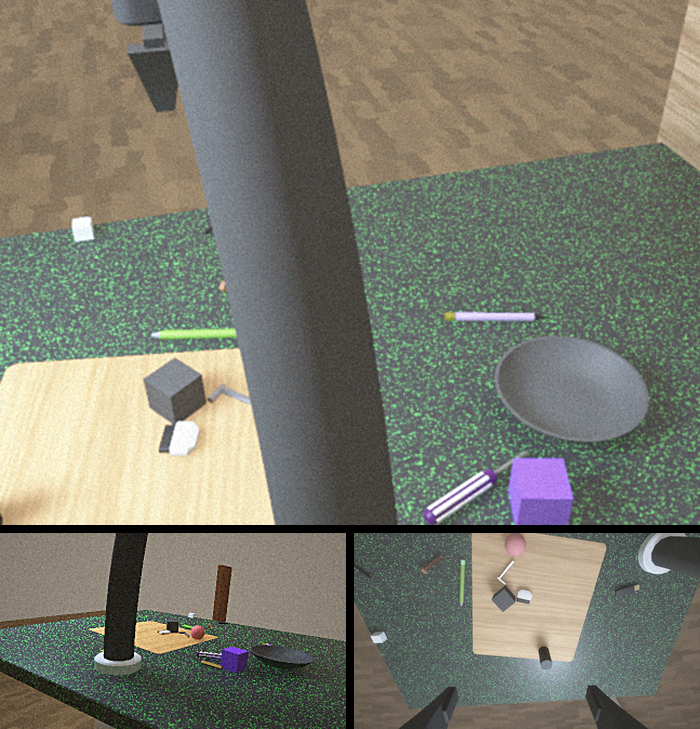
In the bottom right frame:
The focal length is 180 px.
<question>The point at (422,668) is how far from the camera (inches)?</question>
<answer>20.6</answer>
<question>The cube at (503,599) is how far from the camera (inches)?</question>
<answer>15.6</answer>
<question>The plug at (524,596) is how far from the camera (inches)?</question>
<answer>16.7</answer>
